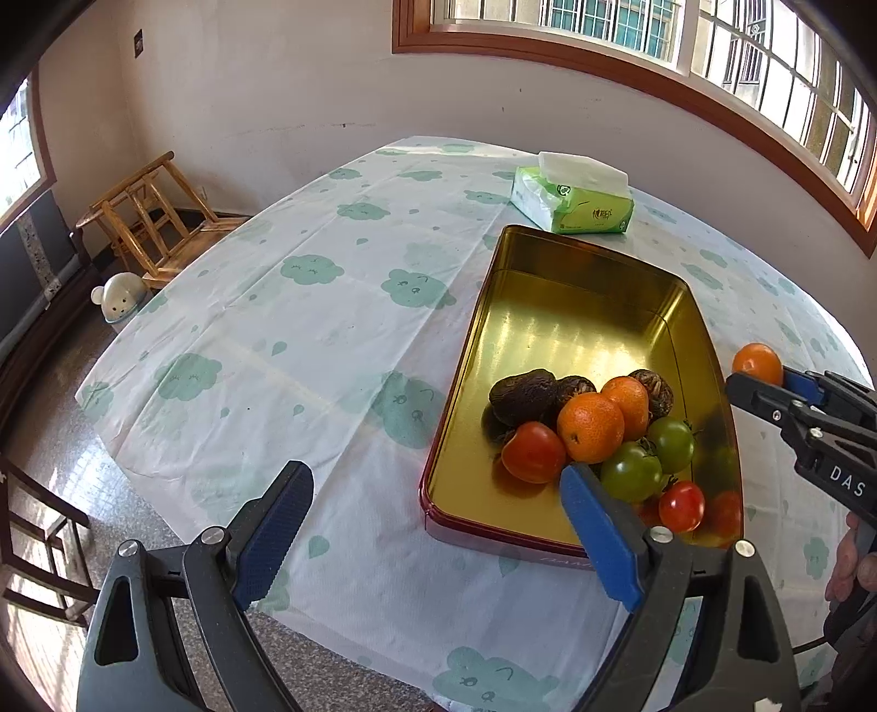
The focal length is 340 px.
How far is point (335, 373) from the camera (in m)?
0.222
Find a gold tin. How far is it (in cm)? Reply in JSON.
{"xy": [562, 305], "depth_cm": 27.2}
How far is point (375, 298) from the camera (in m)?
0.268
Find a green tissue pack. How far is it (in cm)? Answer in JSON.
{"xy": [558, 208], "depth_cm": 32.2}
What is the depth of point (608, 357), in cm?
24.1
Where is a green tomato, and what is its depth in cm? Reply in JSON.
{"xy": [631, 473], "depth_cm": 15.4}
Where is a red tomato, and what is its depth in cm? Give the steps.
Pixel: (534, 455)
Endpoints: (518, 478), (553, 431)
Size in pixels = √((553 − 518)² + (478 − 431)²) = 59 px
True size ≈ 3.1 cm
Depth = focal length × true size / size in pixels = 340 × 3.1 / 59 = 17.9 cm
